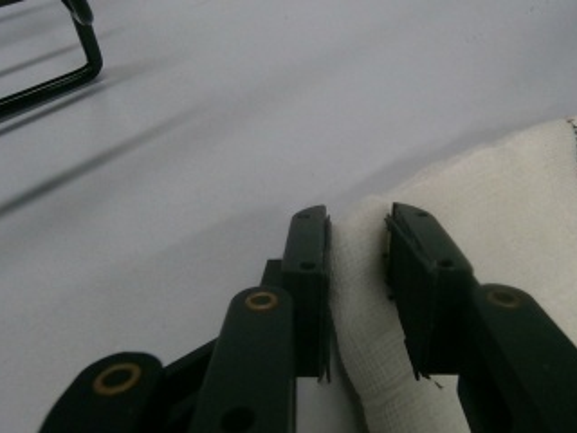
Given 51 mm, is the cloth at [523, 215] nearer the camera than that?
no
